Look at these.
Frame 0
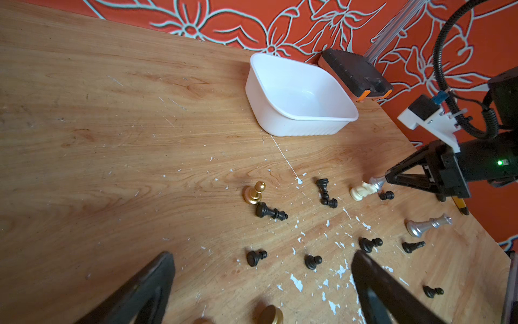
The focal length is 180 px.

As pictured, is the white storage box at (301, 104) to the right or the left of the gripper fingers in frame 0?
Right
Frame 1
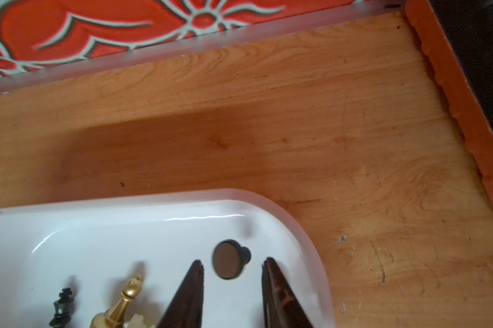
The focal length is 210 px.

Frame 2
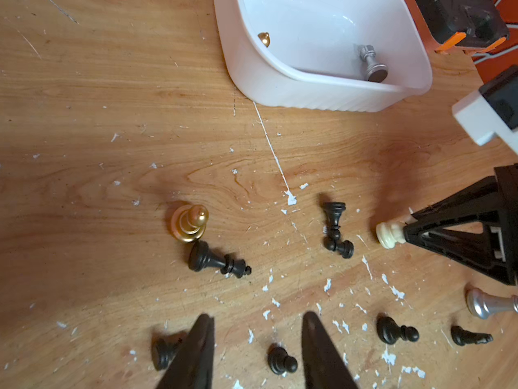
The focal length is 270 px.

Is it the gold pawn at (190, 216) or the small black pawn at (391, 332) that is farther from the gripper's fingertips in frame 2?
The small black pawn
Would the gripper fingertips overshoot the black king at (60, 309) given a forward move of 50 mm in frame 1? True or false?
True
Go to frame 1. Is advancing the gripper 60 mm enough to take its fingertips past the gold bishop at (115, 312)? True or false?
True
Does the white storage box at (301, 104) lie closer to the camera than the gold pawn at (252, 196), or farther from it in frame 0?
Farther
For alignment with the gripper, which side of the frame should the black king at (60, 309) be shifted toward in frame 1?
Right
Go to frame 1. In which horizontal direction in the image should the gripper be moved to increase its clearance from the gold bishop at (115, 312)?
Right
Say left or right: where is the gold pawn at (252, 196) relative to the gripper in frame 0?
Left
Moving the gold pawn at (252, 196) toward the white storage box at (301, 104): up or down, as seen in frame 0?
Up
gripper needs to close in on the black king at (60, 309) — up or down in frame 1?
Down
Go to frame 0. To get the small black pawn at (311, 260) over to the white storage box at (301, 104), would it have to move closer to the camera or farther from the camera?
Farther
